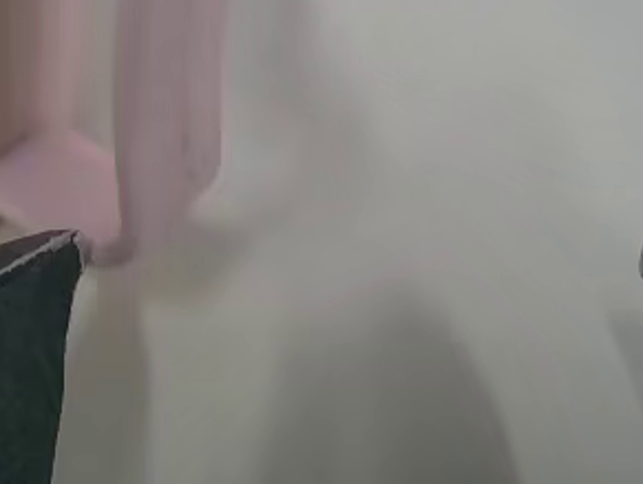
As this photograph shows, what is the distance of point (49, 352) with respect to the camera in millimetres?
87

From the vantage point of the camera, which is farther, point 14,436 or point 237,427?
point 237,427

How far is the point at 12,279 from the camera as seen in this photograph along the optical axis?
79mm

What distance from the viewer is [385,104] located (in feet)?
0.549

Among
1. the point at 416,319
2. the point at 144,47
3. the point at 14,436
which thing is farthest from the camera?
the point at 416,319

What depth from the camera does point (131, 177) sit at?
110 mm

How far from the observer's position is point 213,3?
0.337 feet

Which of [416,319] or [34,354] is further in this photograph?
[416,319]

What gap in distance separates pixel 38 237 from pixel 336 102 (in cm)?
8.4

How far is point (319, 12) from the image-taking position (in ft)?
0.597

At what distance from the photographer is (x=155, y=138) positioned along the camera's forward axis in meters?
0.107

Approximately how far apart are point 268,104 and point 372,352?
54 millimetres

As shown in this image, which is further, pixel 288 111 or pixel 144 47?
pixel 288 111

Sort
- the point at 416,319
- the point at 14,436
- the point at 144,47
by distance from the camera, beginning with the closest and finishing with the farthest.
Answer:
1. the point at 14,436
2. the point at 144,47
3. the point at 416,319

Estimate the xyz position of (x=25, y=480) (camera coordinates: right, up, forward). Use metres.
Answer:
(-0.026, -0.021, 0.078)

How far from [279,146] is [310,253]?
24 millimetres

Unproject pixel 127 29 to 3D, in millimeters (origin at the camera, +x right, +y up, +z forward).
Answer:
(-22, 24, 96)

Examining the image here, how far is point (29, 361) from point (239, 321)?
0.049m

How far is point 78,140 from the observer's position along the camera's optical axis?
127 mm

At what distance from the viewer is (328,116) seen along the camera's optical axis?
0.530 ft

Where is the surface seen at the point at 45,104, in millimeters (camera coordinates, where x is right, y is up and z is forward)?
(-40, 20, 123)

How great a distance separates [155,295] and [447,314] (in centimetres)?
4.4

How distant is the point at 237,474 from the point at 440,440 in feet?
0.093
